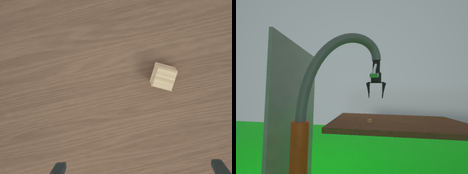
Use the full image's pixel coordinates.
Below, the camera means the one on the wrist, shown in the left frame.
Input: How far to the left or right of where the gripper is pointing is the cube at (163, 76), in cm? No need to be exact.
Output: Right 3 cm.
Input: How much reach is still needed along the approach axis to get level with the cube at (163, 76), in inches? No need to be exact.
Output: Roughly 5 in.
